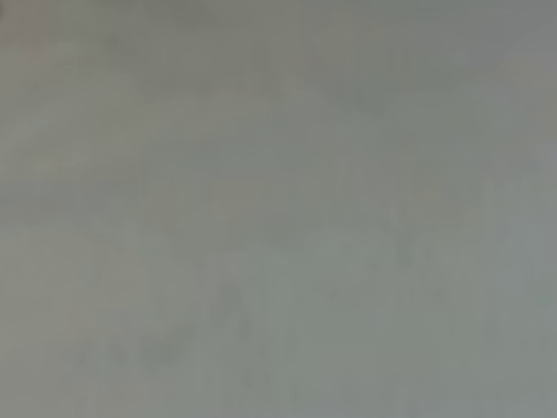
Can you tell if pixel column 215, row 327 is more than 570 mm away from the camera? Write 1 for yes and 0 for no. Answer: 0
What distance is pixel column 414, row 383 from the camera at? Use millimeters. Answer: approx. 424 mm
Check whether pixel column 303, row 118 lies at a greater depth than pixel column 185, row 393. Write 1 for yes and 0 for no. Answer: 1
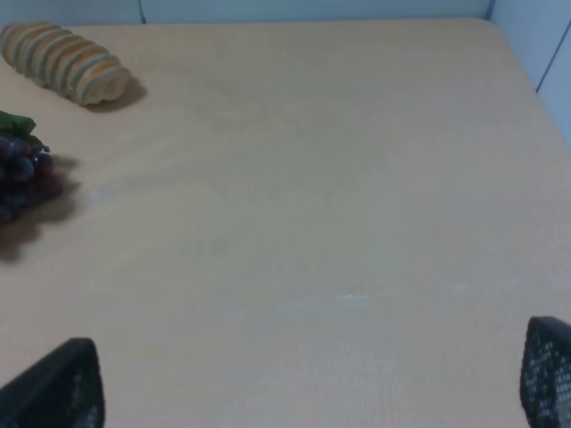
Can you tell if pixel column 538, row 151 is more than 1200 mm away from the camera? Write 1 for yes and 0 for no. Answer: 0
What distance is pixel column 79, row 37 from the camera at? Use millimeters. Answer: approx. 538 mm
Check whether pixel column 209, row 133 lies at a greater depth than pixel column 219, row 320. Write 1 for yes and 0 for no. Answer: 1
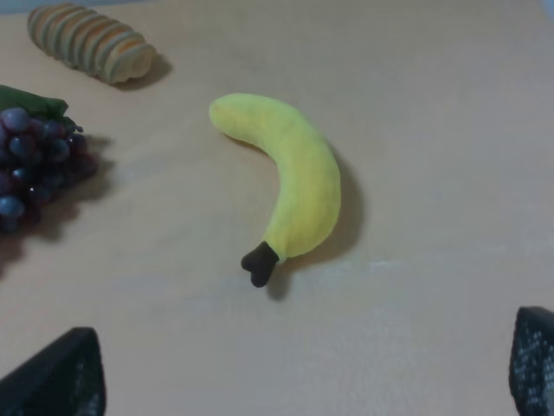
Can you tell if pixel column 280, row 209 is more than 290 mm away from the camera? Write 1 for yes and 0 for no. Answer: 1
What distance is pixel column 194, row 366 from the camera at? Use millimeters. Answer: approx. 353 mm
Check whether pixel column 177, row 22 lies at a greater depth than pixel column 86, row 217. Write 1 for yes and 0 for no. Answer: 1
